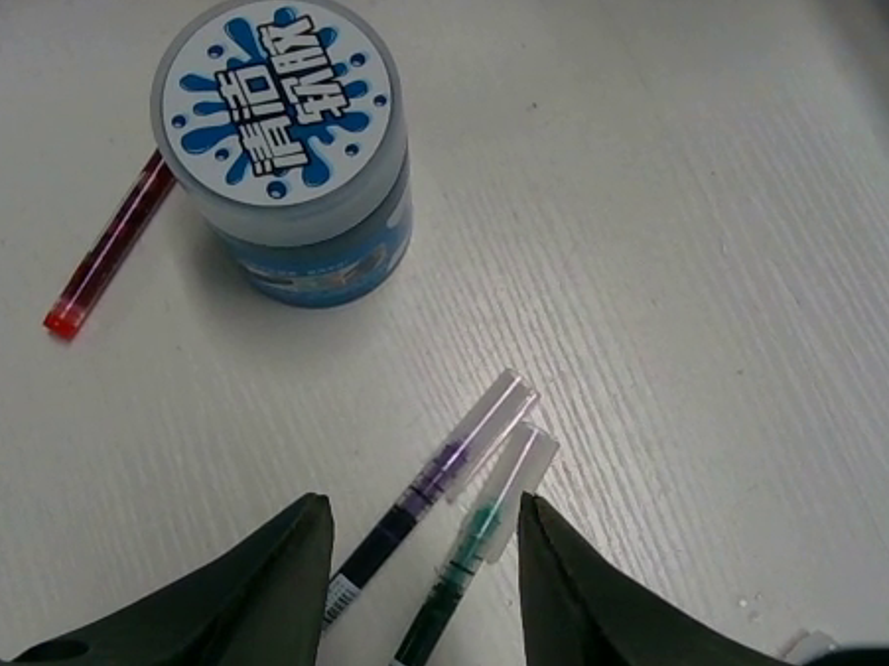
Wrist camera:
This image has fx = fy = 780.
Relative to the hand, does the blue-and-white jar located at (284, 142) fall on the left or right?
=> Left.
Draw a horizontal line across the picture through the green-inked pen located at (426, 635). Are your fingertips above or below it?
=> Above.
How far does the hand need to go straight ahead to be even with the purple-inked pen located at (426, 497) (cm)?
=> 5.6 cm.
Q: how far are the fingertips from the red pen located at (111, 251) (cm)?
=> 16.6 cm.
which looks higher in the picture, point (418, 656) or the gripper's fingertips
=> The gripper's fingertips.
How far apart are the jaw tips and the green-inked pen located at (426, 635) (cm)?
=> 9.8 cm.
